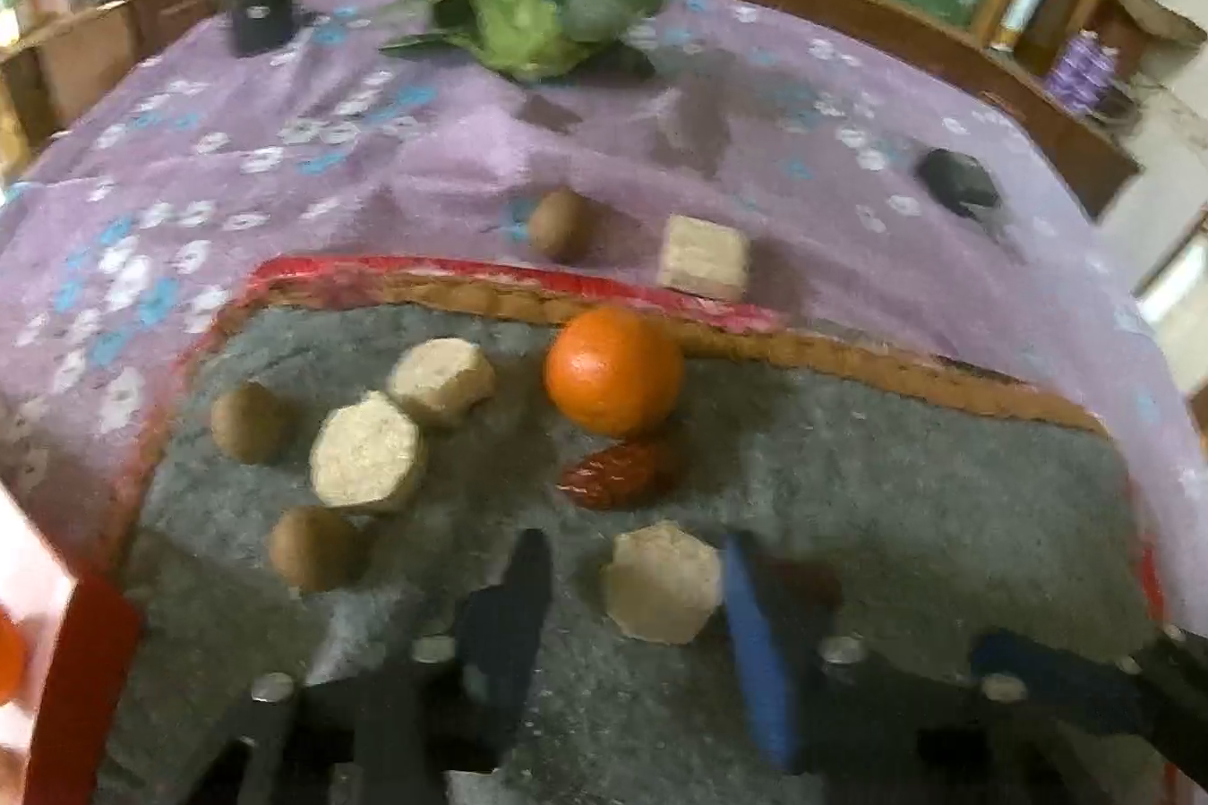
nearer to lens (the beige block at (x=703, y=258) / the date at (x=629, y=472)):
date
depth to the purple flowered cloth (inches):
8
